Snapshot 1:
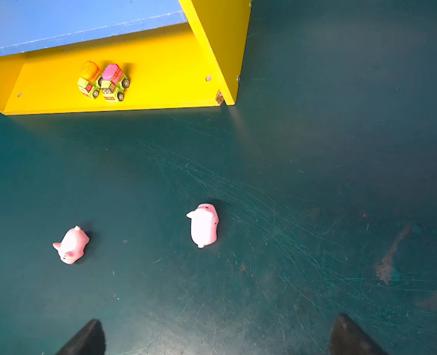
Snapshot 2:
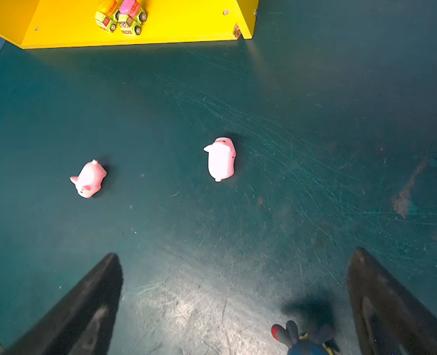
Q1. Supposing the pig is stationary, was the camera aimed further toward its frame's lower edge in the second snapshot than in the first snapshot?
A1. yes

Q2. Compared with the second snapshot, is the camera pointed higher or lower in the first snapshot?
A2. higher

